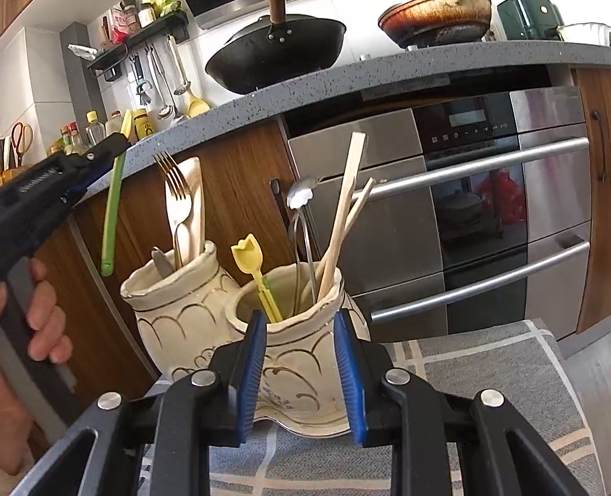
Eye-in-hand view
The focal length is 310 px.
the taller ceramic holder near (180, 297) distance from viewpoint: 191 mm.
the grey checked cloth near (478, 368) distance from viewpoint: 217 mm.
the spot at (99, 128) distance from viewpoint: 785 mm.
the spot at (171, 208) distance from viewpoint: 245 mm.
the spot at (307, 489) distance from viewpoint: 169 mm.
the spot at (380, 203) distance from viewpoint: 480 mm.
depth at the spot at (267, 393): 188 mm.
